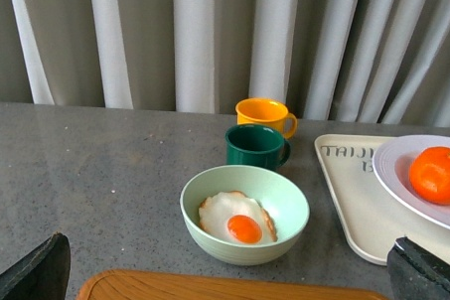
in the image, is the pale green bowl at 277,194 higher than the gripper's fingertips Yes.
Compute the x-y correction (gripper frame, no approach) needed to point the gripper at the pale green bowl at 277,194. It's 0.090 meters to the right and 0.182 meters down in the gripper's frame.
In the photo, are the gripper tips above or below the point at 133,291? The gripper tips appear above the point at 133,291 in the photo.
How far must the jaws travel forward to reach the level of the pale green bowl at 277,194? The pale green bowl at 277,194 is 0.291 meters ahead.
